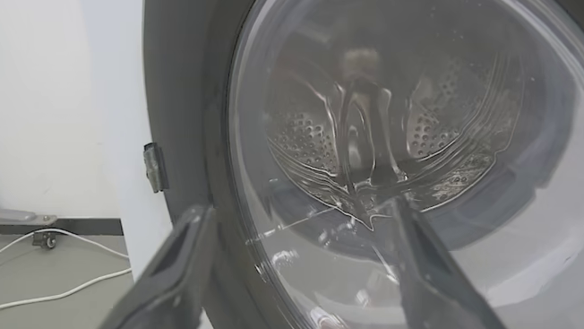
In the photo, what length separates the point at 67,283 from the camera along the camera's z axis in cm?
102.4

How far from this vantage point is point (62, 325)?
2.939ft

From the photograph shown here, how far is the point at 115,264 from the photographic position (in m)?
1.088

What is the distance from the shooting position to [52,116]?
109.2 cm

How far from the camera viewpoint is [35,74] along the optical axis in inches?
41.54

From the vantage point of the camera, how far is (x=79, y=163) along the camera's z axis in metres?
1.139

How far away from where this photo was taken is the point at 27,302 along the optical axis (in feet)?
3.183

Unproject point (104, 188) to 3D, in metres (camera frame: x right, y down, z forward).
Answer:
(-0.485, 0.064, 1.153)

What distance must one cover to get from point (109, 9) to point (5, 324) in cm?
80.7

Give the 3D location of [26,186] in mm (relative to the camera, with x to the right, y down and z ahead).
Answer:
(-700, 60, 1175)

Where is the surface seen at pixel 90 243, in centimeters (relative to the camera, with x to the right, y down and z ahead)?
(-54.0, 21.2, 118.4)

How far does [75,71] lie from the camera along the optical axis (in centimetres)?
104.1

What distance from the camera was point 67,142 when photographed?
3.670 feet
